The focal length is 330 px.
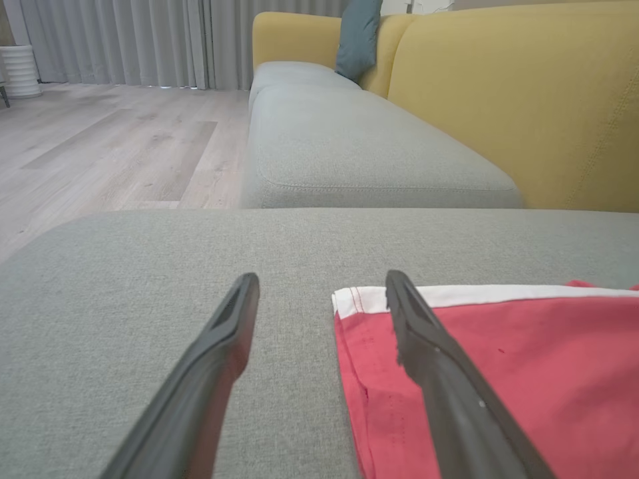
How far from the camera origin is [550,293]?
0.22m

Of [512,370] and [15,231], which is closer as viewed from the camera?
[512,370]

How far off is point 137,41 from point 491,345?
3.89 metres

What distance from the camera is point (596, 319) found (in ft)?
0.69

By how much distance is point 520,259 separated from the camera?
1.059ft

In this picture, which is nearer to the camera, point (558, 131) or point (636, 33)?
point (636, 33)

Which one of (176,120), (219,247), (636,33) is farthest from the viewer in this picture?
(176,120)

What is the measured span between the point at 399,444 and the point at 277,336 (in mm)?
102

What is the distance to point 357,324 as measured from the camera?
0.713 feet

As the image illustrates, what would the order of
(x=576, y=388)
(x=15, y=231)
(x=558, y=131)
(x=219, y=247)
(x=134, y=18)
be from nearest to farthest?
1. (x=576, y=388)
2. (x=219, y=247)
3. (x=558, y=131)
4. (x=15, y=231)
5. (x=134, y=18)

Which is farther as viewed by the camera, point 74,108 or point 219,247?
point 74,108

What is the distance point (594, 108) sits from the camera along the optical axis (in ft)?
1.85

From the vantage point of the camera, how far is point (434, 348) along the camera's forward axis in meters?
0.07

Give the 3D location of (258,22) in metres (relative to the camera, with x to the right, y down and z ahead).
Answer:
(-0.453, -1.622, 2.458)

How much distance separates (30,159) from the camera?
143.8 centimetres

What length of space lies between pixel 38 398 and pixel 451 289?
27.5 centimetres

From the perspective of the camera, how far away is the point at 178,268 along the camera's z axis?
0.943 ft

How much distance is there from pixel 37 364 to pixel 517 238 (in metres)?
0.45

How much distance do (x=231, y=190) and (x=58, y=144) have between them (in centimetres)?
106.3

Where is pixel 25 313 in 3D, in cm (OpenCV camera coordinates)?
(-22.4, 5.6, 23.7)

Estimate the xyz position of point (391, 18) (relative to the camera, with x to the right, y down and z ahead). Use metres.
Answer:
(0.350, -1.080, 1.609)

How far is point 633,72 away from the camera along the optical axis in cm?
51.3

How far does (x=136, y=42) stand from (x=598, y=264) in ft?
12.74
